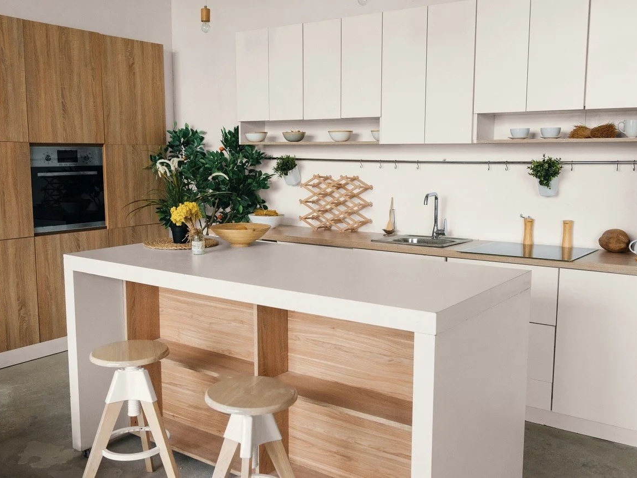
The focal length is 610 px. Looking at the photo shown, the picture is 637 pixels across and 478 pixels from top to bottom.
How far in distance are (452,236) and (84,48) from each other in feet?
10.2

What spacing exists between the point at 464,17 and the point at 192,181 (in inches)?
104

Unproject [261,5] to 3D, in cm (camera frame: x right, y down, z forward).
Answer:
(-47, -192, 503)

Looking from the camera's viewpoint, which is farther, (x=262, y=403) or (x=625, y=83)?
(x=625, y=83)

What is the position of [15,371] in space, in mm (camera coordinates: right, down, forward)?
(-2099, 919, 4231)

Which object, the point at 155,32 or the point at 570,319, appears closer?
the point at 570,319

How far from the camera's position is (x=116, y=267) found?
2.72 meters

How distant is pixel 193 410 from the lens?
310 cm

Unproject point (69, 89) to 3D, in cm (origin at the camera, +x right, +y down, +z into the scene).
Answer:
(-186, -112, 456)

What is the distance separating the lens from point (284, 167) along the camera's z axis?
15.9ft

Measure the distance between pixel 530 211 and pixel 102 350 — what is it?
275 centimetres

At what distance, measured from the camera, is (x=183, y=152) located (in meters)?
5.45

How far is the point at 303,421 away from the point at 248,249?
0.93 metres

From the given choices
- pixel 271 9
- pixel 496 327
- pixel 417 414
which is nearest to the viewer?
pixel 417 414

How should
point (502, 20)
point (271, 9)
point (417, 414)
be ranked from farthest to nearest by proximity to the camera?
point (271, 9)
point (502, 20)
point (417, 414)

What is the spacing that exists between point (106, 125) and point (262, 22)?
1516 mm

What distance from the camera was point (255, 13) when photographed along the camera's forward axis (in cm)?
508

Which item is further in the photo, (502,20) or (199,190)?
(199,190)

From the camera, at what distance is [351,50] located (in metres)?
4.23

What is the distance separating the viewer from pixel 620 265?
312cm

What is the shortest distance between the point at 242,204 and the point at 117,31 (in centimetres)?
182

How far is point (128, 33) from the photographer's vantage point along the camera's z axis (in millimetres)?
5246

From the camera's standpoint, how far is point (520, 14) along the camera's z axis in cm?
354
